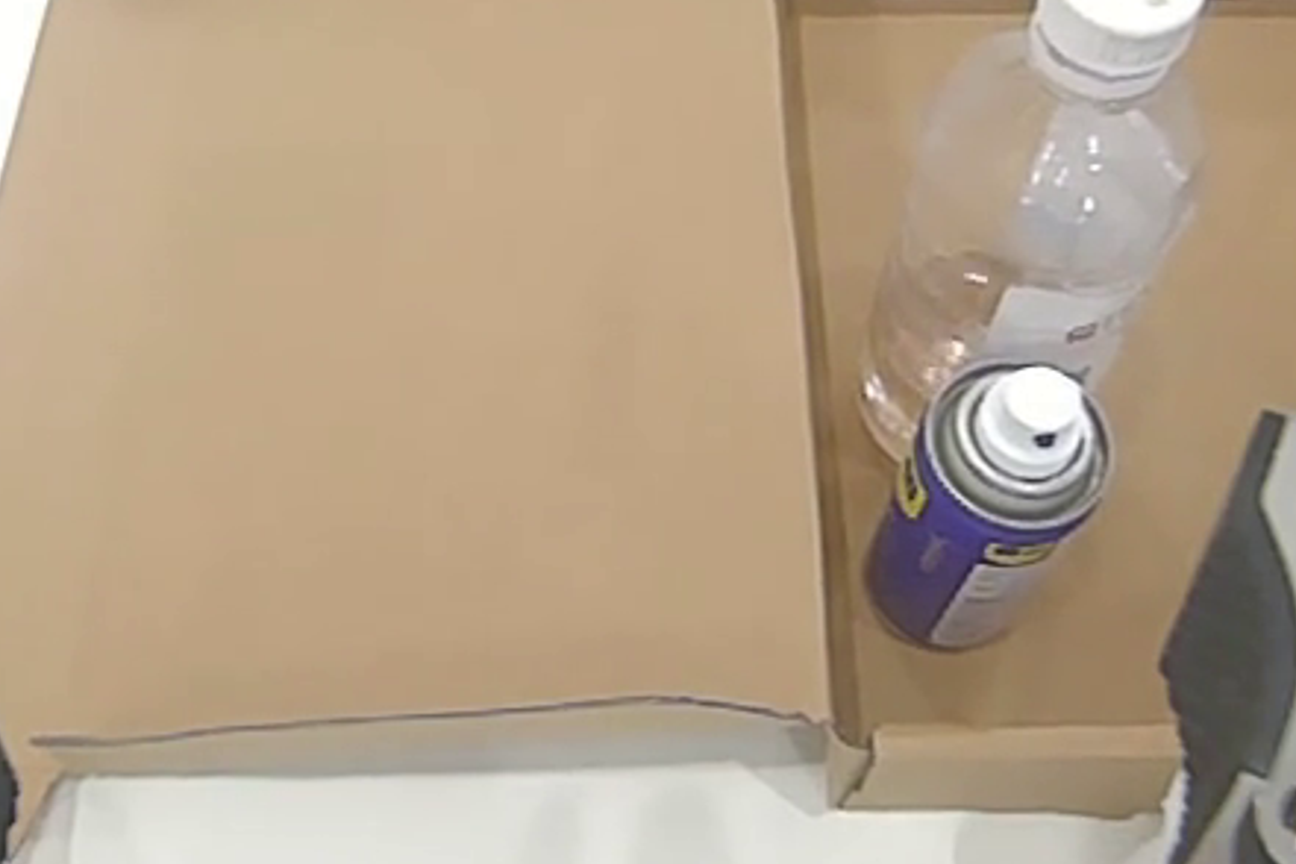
Facing the lens head-on, would the bottle at (1053, 183) be off to your right or left?

left

To hold on to the bottle at (1053, 183) with a single half-width crop, which side should I cut away, right or left?

left

